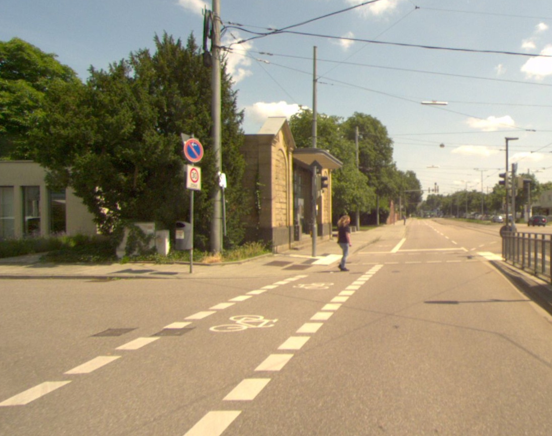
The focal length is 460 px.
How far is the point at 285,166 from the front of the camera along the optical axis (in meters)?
19.8

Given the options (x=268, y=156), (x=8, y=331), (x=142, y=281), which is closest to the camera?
(x=8, y=331)

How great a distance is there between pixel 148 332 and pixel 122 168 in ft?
32.6

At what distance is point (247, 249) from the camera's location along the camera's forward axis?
17596mm

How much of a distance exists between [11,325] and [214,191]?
24.8ft

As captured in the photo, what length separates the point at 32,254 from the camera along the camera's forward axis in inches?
712

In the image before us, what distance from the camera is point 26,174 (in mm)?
21835

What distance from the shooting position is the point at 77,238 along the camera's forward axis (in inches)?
791

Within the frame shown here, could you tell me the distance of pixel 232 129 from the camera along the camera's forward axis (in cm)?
1642

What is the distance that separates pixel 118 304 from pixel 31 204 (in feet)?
61.8

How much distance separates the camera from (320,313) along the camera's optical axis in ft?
25.3

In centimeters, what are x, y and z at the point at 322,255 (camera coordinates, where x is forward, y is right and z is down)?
(1881, 200, 153)

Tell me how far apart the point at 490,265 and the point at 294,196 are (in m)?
12.5

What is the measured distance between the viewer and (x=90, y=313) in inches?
350

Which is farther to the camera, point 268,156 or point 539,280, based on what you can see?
point 268,156

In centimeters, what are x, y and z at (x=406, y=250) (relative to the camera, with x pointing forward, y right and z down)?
(2099, 621, 156)

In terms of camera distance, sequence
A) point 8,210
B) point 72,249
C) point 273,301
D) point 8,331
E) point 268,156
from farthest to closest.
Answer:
point 8,210 > point 72,249 > point 268,156 > point 273,301 > point 8,331

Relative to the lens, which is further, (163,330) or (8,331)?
(8,331)

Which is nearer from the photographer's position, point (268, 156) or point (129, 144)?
point (129, 144)

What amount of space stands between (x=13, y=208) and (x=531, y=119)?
2227cm

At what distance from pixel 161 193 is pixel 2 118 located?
19.5 metres

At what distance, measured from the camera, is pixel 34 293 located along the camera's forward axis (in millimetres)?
11218

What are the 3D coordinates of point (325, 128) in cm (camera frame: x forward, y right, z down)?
(3408, 385, -656)
